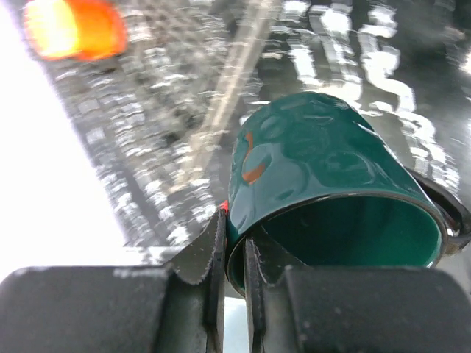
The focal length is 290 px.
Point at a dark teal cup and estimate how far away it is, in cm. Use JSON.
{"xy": [318, 183], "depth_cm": 10.1}
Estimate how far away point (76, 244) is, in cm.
75.1
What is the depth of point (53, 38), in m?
0.419
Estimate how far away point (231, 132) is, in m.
0.433
